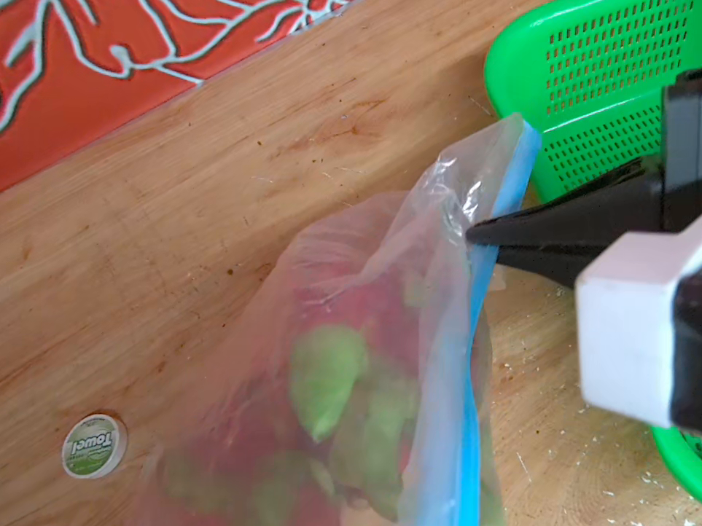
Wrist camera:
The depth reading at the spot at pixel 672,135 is 14.8 centimeters.
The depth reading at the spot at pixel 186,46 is 58.0 centimeters.
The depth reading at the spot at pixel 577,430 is 32.2 centimeters.
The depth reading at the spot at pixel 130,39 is 55.4 centimeters.
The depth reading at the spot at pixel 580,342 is 9.2 centimeters.
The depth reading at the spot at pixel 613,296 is 8.6 centimeters.
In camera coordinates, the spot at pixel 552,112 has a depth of 43.3 centimeters.
